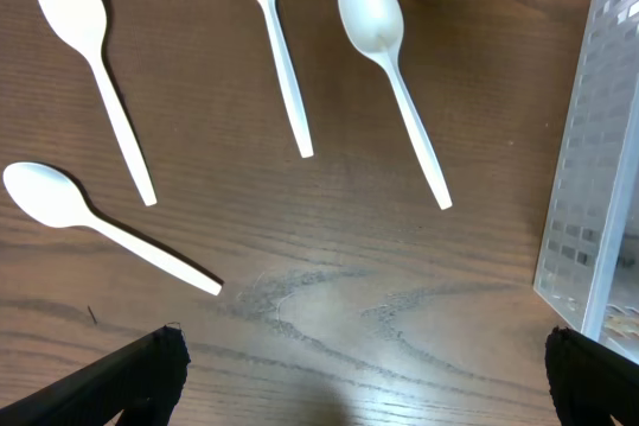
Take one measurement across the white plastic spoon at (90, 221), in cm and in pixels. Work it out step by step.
True size: about 16.6 cm
Opposite edges: (5, 170), (213, 295)
Size in the image = sqrt((213 - 5)^2 + (295 - 170)^2) = 243 px
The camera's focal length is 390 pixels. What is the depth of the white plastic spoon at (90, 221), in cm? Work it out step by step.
Depth = focal length * true size / size in the image = 390 * 16.6 / 243 = 26.6 cm
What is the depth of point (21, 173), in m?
0.26
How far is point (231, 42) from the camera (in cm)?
25.5
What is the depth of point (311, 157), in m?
0.26
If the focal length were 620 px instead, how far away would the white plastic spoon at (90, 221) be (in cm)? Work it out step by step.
Depth = focal length * true size / size in the image = 620 * 16.6 / 243 = 42.4 cm
